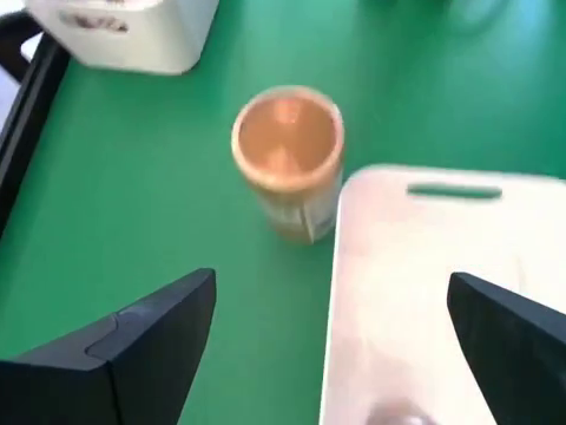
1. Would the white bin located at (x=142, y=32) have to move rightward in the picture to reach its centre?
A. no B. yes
B. yes
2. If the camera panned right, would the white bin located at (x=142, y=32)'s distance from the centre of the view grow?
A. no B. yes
B. yes
